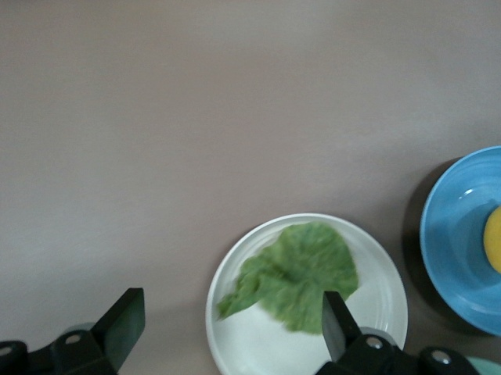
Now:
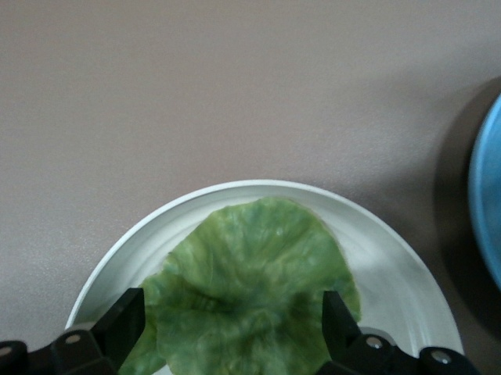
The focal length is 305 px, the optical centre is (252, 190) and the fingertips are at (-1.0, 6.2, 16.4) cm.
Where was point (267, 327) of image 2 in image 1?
[310, 288]
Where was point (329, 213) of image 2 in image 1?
[345, 232]
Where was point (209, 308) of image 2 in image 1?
[280, 276]
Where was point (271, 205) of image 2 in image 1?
[316, 226]
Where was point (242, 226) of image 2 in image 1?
[300, 236]
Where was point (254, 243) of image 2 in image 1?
[305, 245]
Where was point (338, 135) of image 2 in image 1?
[352, 188]
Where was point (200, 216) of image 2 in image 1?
[278, 229]
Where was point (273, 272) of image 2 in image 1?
[314, 260]
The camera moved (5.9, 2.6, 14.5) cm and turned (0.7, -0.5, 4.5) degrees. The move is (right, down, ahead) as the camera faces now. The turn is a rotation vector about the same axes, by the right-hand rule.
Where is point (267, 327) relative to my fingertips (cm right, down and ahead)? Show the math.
Same point in image 1: (310, 288)
Lens distortion: small
Corrected for the turn = (310, 288) rotated by (-0.7, 0.5, -4.5) degrees = (321, 287)
Disparity in x = 321 - 267 = 54 px
Pixels from centre = 321 - 252 = 69 px
Depth = (focal length * move right - pixels from centre * move ahead) / disparity = (305 * 5.9 - 69 * 14.5) / 54 = (1799.5 - 1000.5) / 54 = 799 / 54 = 14.8 cm
Right of the camera = (x - centre x) * depth / focal length = (267 - 252) * 14.8 / 305 = 0.7 cm
Down from the camera = (y - centre y) * depth / focal length = (327 - 190) * 14.8 / 305 = 6.6 cm
Offset = (right, down, depth) - fingertips = (0.7, 6.6, 14.8) - (-1.0, 6.2, 16.4) = (1.7, 0.4, -1.6) cm
Would the fingertips close on that exact spot? yes
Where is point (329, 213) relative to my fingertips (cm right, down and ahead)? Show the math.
Same point in image 1: (345, 232)
Lens distortion: small
Corrected for the turn = (345, 232) rotated by (-0.7, 0.5, -4.5) degrees = (351, 228)
Disparity in x = 351 - 329 = 22 px
Pixels from centre = 351 - 252 = 99 px
Depth = (focal length * move right - pixels from centre * move ahead) / disparity = (305 * 5.9 - 99 * 14.5) / 22 = (1799.5 - 1435.5) / 22 = 364 / 22 = 16.5 cm
Right of the camera = (x - centre x) * depth / focal length = (329 - 252) * 16.5 / 305 = 4.2 cm
Down from the camera = (y - centre y) * depth / focal length = (213 - 190) * 16.5 / 305 = 1.2 cm
Offset = (right, down, depth) - fingertips = (4.2, 1.2, 16.5) - (-1.0, 6.2, 16.4) = (5.2, -5.0, 0.1) cm
Would the fingertips close on that exact spot? no
